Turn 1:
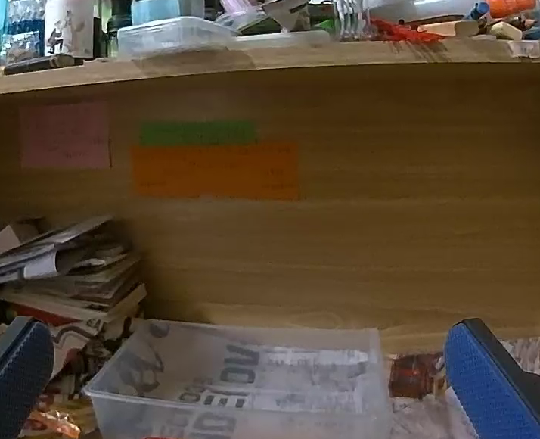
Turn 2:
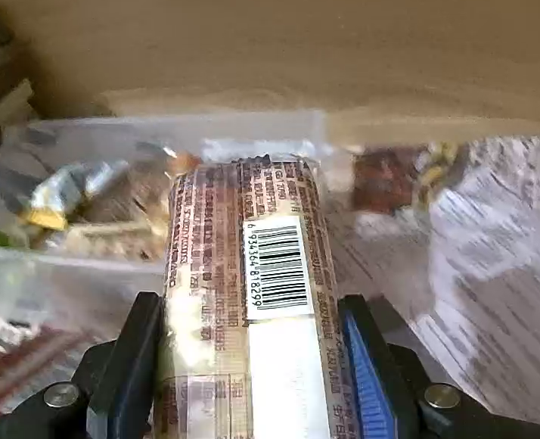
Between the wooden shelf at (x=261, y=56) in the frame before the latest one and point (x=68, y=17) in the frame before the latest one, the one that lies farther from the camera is point (x=68, y=17) in the frame before the latest one.
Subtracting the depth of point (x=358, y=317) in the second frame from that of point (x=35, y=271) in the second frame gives 0.137 m.
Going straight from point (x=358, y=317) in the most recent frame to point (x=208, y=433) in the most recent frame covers 0.041 m.
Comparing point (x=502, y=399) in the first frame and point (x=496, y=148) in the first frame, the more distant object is point (x=496, y=148) in the first frame.
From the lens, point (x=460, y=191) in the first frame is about 0.497 m away.
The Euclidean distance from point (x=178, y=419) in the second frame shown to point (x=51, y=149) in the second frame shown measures 0.359 m.
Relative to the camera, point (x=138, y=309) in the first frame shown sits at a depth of 0.580 m.
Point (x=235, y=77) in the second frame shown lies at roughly 0.391 m from the camera.
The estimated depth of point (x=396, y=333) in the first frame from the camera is 0.549 m.
